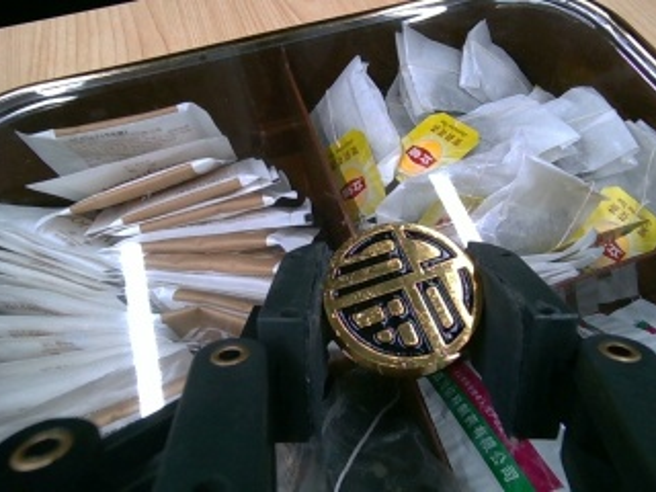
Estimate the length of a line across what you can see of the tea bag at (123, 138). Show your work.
Physical span ≈ 6.4 cm
Endpoints: (37, 154), (214, 123)
Span in the image = √((214 − 37)² + (154 − 123)²) = 180 px
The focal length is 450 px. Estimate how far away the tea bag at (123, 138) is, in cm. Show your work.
Distance = focal length × physical span / span in the image = 450 × 6.4 / 180 = 16.0 cm
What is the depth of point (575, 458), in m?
0.07
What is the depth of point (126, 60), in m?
0.26
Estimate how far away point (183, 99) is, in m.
0.17
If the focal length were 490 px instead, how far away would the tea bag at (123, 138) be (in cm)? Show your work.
Distance = focal length × physical span / span in the image = 490 × 6.4 / 180 = 17.4 cm
